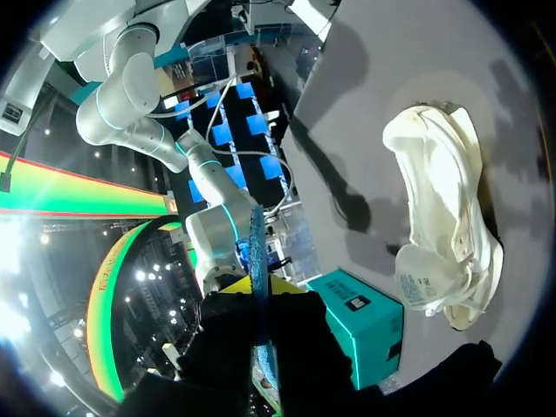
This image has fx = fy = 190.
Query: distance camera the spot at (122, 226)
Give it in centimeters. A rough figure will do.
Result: 412 cm
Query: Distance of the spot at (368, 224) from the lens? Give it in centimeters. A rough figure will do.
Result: 41 cm
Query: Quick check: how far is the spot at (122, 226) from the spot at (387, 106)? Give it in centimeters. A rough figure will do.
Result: 628 cm
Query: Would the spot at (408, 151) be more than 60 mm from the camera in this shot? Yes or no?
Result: Yes
